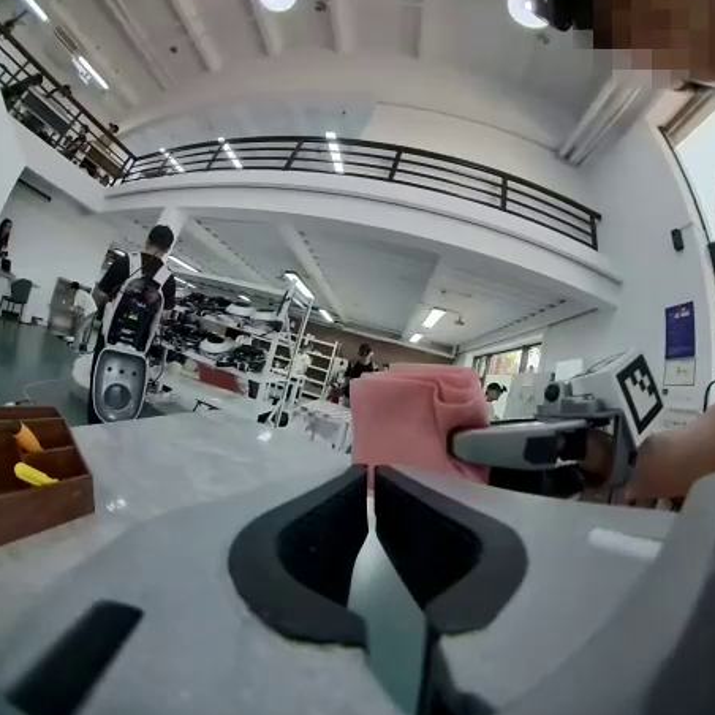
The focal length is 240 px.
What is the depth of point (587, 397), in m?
0.151
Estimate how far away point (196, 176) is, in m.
2.322
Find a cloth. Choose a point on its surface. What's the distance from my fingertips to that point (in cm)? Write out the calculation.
Where the fingertips would meet: pixel (385, 455), depth ≈ 11.0 cm
Cloth: pixel (408, 419), depth ≈ 17.4 cm
Forward = object depth − fingertip depth = 17.4 − 11.0 = 6.4 cm
Right of the fingertips ≈ 2.2 cm
Down from the fingertips ≈ 0.3 cm
Straight-line distance = √(forward² + right² + down²) = √(6.4² + 2.2² + 0.3²) = 6.8 cm
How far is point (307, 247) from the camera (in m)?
3.486
